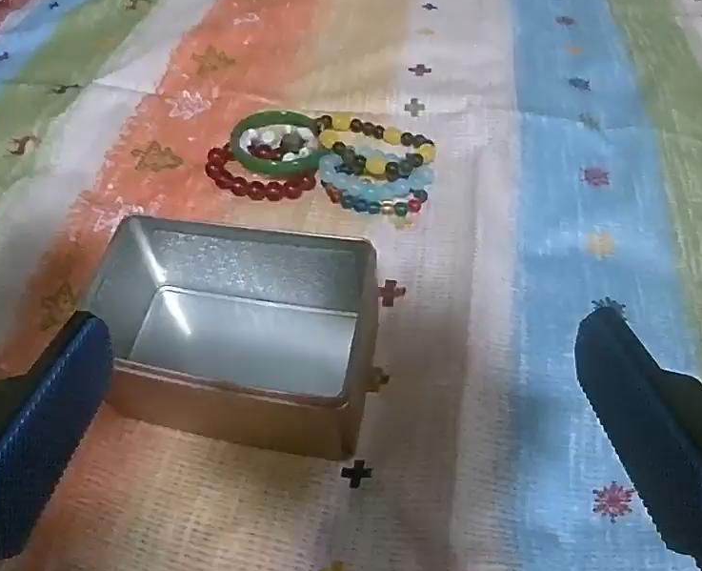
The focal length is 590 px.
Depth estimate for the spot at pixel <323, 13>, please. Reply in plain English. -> Close to 54.0 centimeters.
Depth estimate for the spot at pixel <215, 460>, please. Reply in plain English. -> Close to 29.1 centimeters.
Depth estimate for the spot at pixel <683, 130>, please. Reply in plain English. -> Close to 41.9 centimeters.
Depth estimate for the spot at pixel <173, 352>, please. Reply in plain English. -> Close to 32.8 centimeters.
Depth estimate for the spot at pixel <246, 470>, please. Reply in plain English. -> Close to 28.8 centimeters.
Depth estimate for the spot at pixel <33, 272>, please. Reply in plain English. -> Close to 35.4 centimeters.
